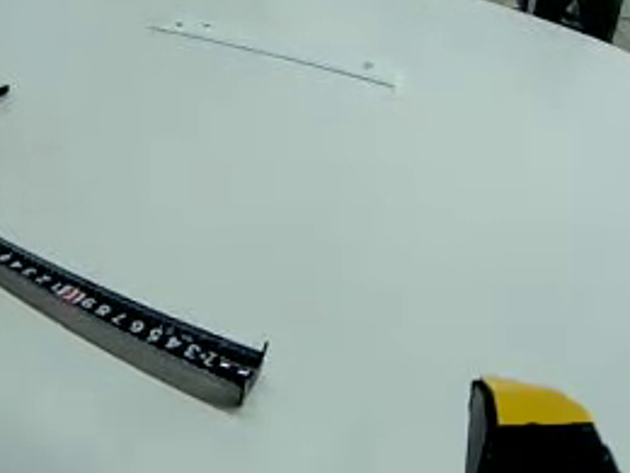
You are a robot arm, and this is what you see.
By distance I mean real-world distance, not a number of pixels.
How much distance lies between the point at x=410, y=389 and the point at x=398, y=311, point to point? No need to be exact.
2 inches
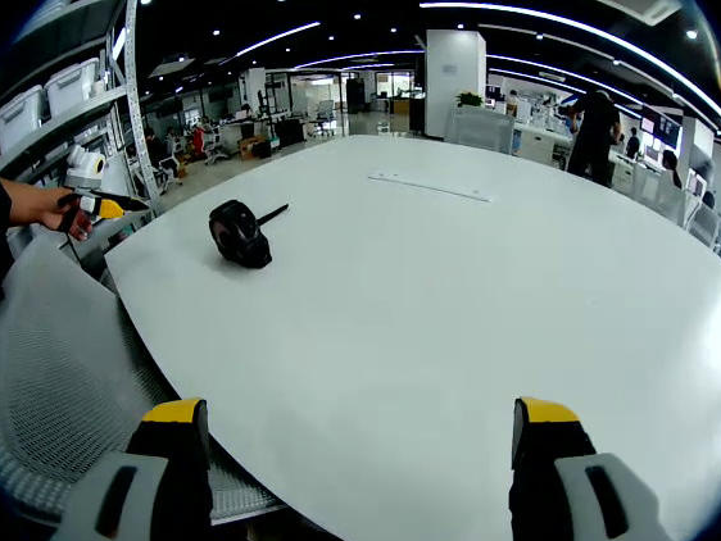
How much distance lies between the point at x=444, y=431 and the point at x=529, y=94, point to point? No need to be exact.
279 inches
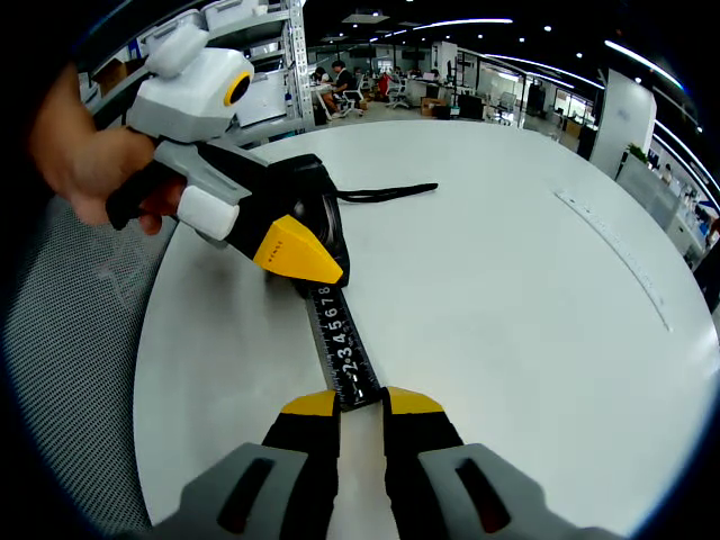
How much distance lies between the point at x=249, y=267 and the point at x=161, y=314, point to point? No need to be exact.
4 inches
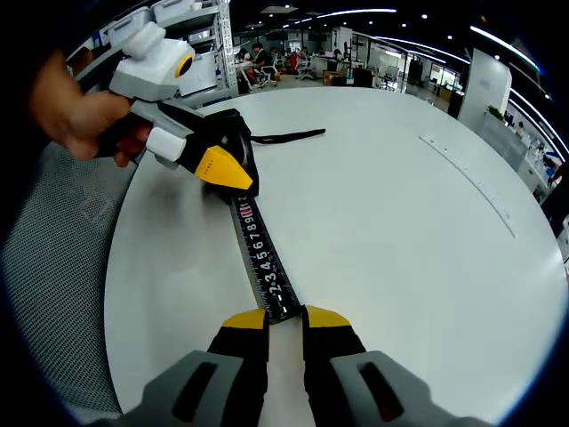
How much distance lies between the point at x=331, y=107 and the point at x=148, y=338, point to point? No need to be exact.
21 inches
